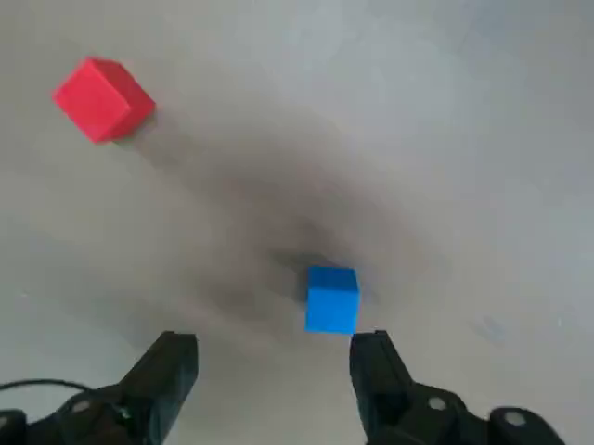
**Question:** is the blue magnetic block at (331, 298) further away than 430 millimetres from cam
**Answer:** No

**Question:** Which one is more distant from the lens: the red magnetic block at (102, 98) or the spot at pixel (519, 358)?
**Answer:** Farther: the spot at pixel (519, 358)

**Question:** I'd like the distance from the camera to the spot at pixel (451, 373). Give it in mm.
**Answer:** It's about 308 millimetres away.

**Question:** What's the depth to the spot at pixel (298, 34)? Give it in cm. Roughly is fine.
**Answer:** Roughly 22 centimetres from the viewpoint.

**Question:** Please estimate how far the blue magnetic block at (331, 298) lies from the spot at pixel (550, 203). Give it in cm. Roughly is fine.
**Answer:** It comes to 17 centimetres.

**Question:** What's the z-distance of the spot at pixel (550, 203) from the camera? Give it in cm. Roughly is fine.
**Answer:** I'd estimate 26 centimetres.

